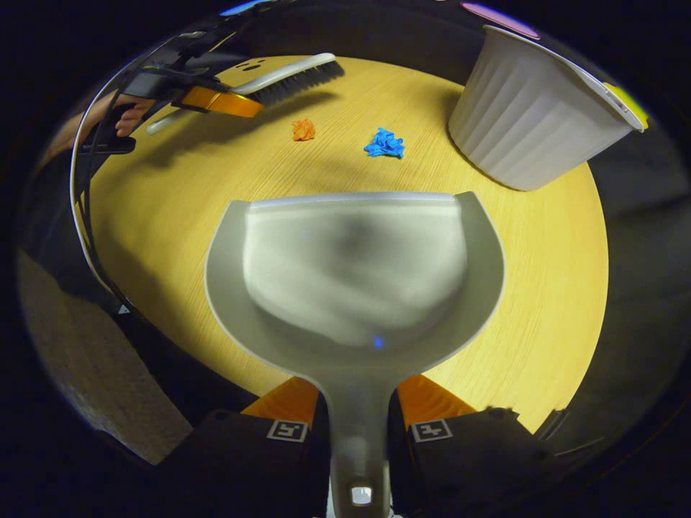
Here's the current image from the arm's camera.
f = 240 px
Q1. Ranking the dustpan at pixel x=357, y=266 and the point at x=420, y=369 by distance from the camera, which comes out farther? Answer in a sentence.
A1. Looking at the dustpan at pixel x=357, y=266 and the point at x=420, y=369, the one further back is the dustpan at pixel x=357, y=266.

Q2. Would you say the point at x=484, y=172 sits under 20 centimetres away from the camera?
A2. no

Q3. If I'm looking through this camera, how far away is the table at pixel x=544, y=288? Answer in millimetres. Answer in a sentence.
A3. From the viewpoint of this photo, the table at pixel x=544, y=288 is 216 millimetres away.

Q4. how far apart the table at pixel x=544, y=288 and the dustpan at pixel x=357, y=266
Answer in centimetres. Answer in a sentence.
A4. distance from the table at pixel x=544, y=288 to the dustpan at pixel x=357, y=266 is roughly 25.4 centimetres

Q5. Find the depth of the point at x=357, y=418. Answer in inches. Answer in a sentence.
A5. The range from the camera to the point at x=357, y=418 is 3.3 inches.

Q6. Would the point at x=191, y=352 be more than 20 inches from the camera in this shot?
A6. no

